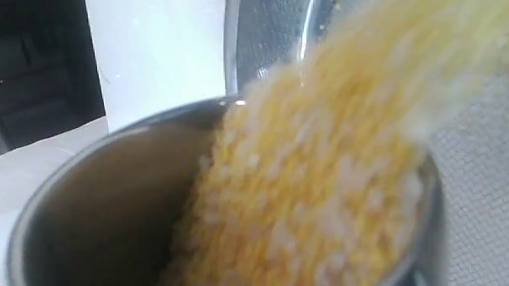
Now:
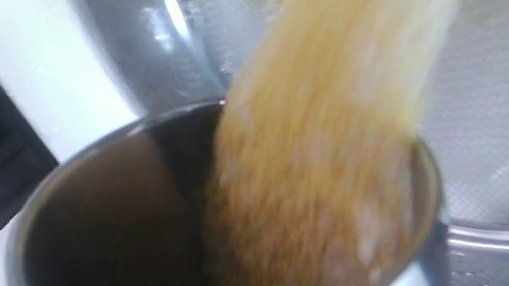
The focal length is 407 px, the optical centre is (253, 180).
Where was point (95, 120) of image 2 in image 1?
[162, 87]
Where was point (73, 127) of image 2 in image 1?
[137, 82]
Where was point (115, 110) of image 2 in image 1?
[187, 90]
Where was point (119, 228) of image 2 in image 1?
[194, 235]
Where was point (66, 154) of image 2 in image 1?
[116, 100]
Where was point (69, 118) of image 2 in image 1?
[138, 73]
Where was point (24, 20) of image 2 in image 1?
out of view
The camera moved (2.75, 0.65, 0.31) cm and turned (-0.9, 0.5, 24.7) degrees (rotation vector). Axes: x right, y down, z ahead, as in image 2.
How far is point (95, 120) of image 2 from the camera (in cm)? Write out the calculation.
In image 1: (162, 87)
Lens distortion: small
Corrected for the turn = (162, 87) rotated by (0.9, -0.5, -24.7) degrees = (126, 128)
Parallax in x = 126 - 95 = 31 px
Pixels from centre = 126 - 253 = -127 px
Depth = (focal length · move right - pixels from centre · move ahead) / parallax = (407 · 2.75 - (-127) · 0.31) / 31 = (1119.25 - (-39.37)) / 31 = 1158.62 / 31 = 37.4 cm
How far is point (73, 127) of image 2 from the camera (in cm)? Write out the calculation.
In image 1: (137, 82)
Lens distortion: small
Corrected for the turn = (137, 82) rotated by (0.9, -0.5, -24.7) degrees = (101, 134)
Parallax in x = 101 - 73 = 28 px
Pixels from centre = 101 - 253 = -152 px
Depth = (focal length · move right - pixels from centre · move ahead) / parallax = (407 · 2.75 - (-152) · 0.31) / 28 = (1119.25 - (-47.12)) / 28 = 1166.37 / 28 = 41.7 cm
